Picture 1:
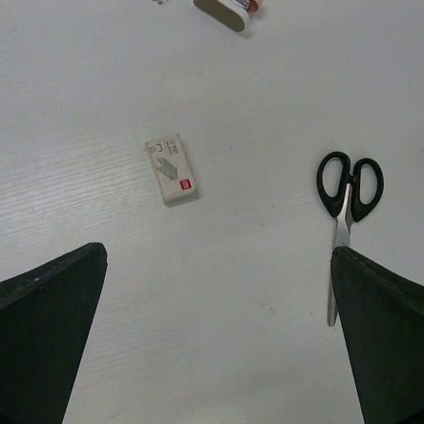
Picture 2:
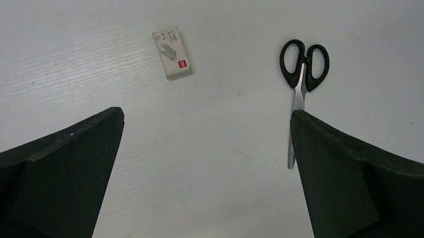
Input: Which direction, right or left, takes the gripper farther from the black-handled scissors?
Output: left
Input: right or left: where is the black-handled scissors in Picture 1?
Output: right
